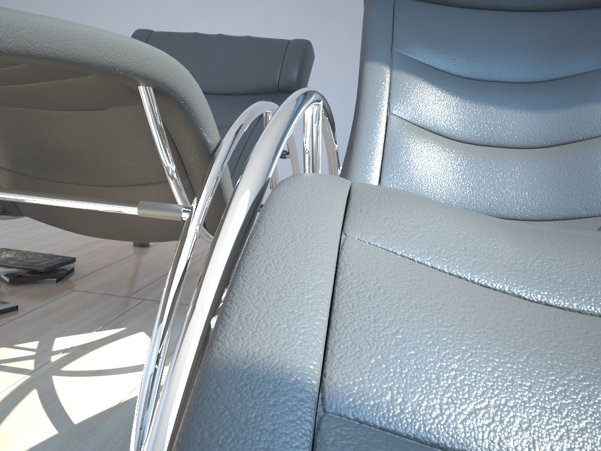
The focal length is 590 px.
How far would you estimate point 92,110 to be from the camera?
1.14 m

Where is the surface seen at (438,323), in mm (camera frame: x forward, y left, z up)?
(386, -91, -64)

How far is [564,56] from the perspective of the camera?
1.43 m

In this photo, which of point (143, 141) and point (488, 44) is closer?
point (143, 141)

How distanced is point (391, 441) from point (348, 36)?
3.90 m

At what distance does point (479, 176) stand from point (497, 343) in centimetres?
98

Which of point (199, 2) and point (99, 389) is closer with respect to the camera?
point (99, 389)

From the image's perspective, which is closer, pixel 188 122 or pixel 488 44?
pixel 188 122

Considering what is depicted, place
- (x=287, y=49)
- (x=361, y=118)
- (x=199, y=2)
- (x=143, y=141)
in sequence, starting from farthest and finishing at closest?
(x=199, y=2) > (x=287, y=49) > (x=361, y=118) > (x=143, y=141)

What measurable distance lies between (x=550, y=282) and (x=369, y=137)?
0.88 m

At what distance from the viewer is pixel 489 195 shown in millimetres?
1277

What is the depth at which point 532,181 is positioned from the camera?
1.28m

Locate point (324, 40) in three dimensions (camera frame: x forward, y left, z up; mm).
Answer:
(3978, -166, 1259)

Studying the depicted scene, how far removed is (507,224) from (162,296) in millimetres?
638

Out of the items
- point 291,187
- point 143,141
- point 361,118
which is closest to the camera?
point 291,187

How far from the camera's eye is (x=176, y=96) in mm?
1055

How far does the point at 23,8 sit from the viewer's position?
4.29 m

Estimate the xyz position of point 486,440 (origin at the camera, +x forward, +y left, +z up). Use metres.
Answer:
(0.32, -0.10, -0.12)

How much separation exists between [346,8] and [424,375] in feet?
12.8

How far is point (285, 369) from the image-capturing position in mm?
337

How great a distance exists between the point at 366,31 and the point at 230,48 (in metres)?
0.94

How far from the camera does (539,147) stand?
1.34 meters

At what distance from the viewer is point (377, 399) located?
33 centimetres
